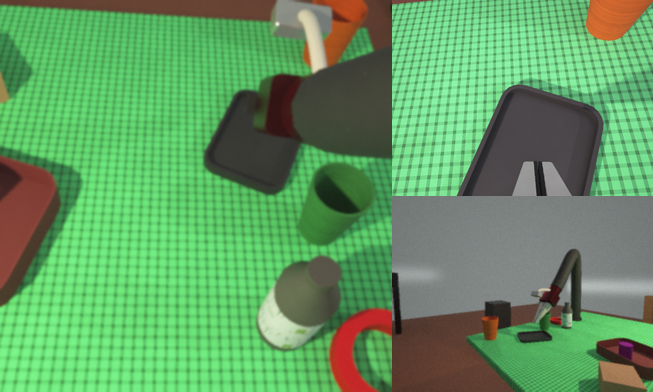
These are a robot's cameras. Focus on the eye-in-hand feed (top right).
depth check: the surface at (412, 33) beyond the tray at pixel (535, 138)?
yes

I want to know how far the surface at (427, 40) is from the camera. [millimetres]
The camera is 273 millimetres from the surface at (427, 40).

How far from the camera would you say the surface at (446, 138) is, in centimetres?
I'd say 21.3 centimetres.

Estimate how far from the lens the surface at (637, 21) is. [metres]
Roughly 0.262 metres.

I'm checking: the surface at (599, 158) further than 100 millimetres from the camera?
yes

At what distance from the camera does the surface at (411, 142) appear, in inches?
Its depth is about 8.4 inches.

